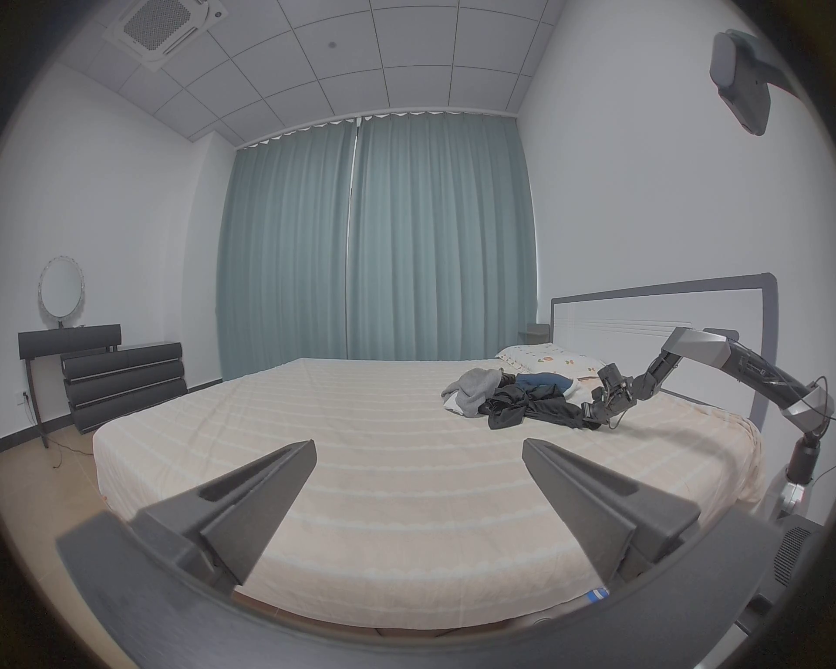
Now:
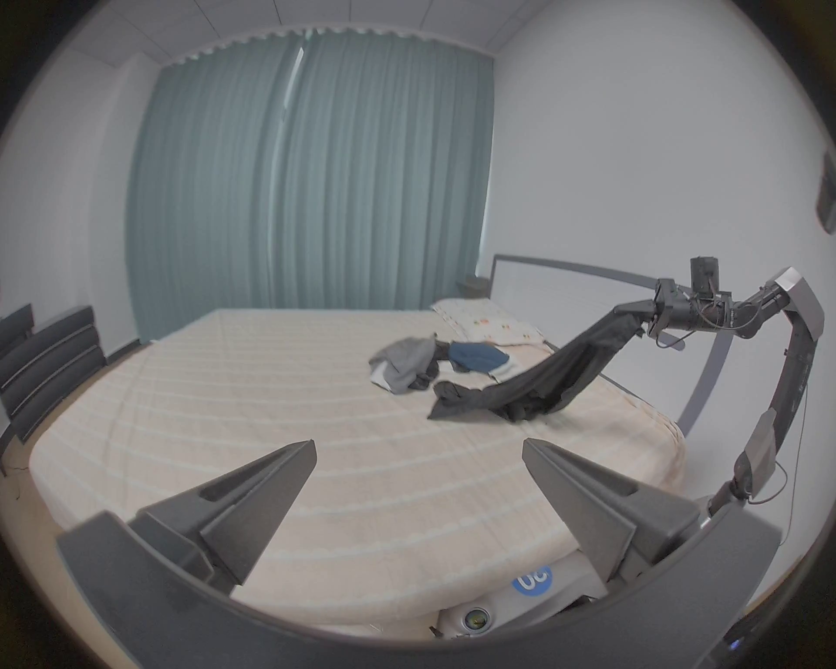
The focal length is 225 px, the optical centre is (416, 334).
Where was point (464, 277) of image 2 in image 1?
[526, 326]
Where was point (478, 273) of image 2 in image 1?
[539, 321]
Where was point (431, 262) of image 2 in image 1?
[493, 314]
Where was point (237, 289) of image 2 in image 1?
[318, 342]
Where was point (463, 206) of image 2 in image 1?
[516, 259]
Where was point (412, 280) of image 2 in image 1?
[476, 332]
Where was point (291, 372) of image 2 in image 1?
[372, 400]
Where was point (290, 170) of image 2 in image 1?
[363, 242]
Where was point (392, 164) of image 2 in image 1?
[448, 230]
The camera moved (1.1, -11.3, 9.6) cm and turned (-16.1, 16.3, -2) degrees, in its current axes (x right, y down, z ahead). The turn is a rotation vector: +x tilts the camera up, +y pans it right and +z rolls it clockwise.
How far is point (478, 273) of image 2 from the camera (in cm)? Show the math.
Match in image 1: (539, 321)
Lens distortion: too large to triangulate
Depth ≈ 188.4 cm
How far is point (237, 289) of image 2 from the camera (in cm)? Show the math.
Match in image 1: (318, 342)
Lens distortion: too large to triangulate
Depth ≈ 147.4 cm
